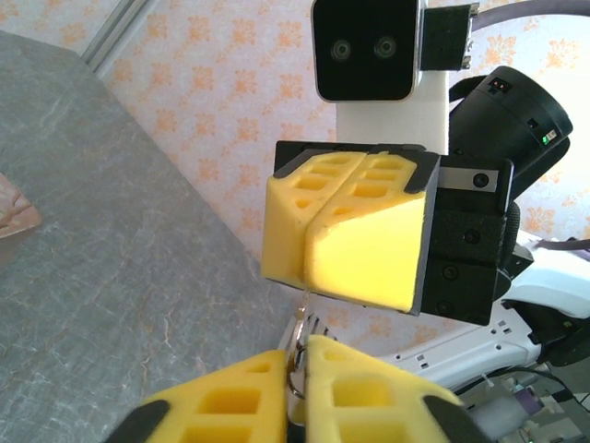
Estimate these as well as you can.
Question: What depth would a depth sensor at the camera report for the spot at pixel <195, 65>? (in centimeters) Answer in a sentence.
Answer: The depth at the spot at pixel <195, 65> is 74.7 cm.

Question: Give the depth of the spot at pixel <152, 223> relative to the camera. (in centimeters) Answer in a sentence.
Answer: Seen from the camera, the spot at pixel <152, 223> lies at a depth of 57.1 cm.

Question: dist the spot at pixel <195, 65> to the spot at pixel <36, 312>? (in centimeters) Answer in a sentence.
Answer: As the crow flies, the spot at pixel <195, 65> to the spot at pixel <36, 312> is 57.5 cm.

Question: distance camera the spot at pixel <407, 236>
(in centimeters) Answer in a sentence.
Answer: The camera sees the spot at pixel <407, 236> at a depth of 9.5 cm.

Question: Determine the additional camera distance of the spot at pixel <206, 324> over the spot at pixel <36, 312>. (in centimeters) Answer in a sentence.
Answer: The spot at pixel <206, 324> is more remote from the camera than the spot at pixel <36, 312> by 17.1 cm.

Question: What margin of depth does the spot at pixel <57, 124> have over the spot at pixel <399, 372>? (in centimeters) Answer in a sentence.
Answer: Relative to the camera, the spot at pixel <57, 124> is deeper than the spot at pixel <399, 372> by 47.9 cm.

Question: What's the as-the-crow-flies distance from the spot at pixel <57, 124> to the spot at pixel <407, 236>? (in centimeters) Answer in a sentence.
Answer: A straight line from the spot at pixel <57, 124> to the spot at pixel <407, 236> would be 61.9 cm long.

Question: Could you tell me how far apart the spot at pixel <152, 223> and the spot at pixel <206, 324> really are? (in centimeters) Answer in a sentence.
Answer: The distance from the spot at pixel <152, 223> to the spot at pixel <206, 324> is 18.1 cm.

